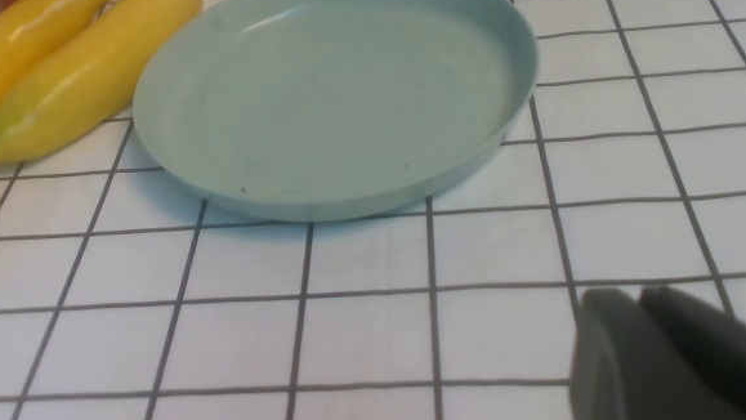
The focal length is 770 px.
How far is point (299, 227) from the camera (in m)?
0.32
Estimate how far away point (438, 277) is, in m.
0.29
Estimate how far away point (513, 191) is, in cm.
31.6
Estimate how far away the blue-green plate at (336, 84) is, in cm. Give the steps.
Actual span ~ 18.4 cm
Opposite edges: (135, 127), (538, 60)
Span in the image = sqrt((538 - 135)**2 + (127 - 60)**2) = 409 px
Depth = focal length * actual span / span in the image = 770 * 18.4 / 409 = 34.6 cm
